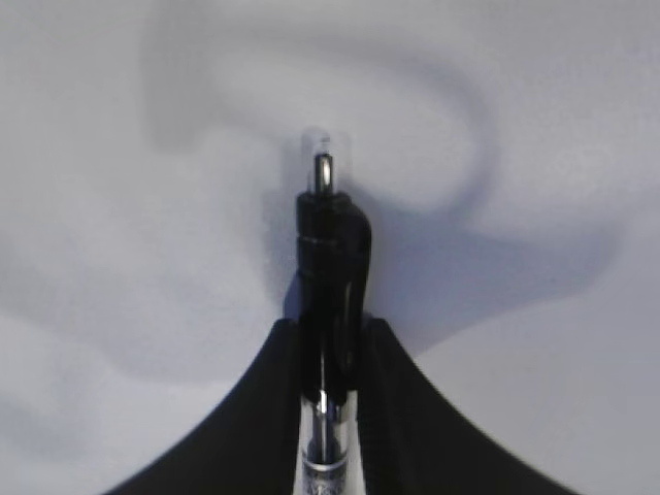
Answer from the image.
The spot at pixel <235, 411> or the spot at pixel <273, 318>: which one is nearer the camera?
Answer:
The spot at pixel <235, 411>
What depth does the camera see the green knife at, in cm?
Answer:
I can't find the green knife in this picture.
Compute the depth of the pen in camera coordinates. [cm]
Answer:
Around 10.5 centimetres
